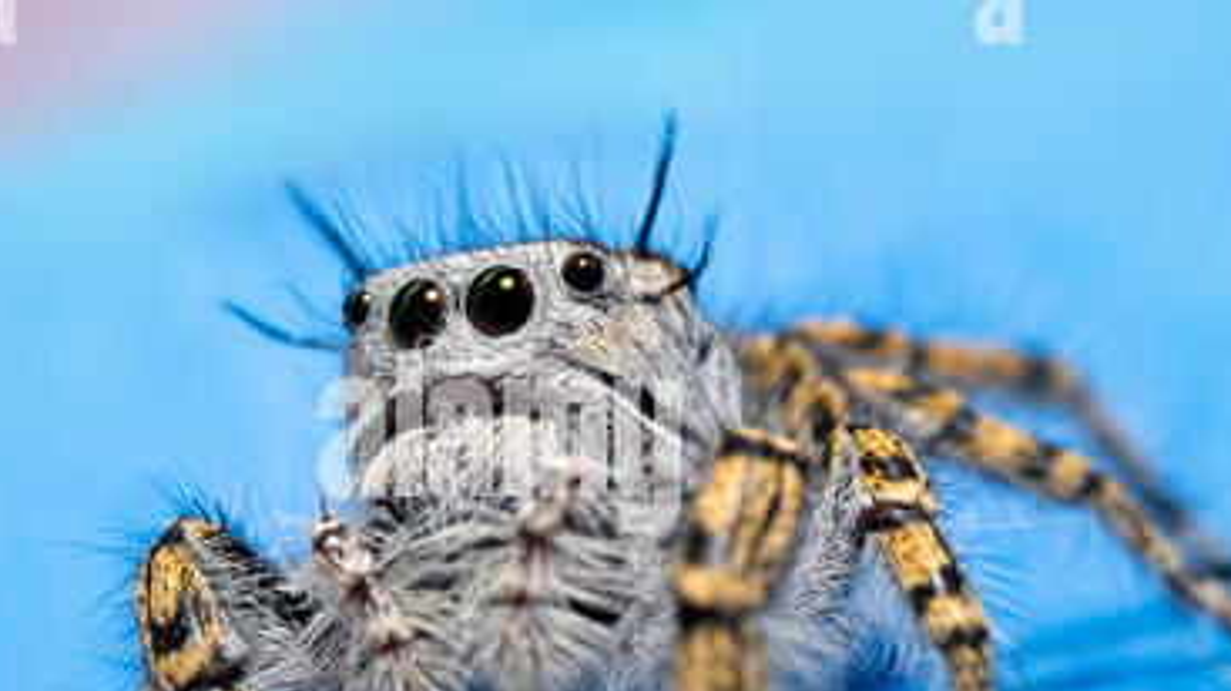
How far back from the lens is the jumping spider?
[a] 12 millimeters [b] 22 millimeters
b
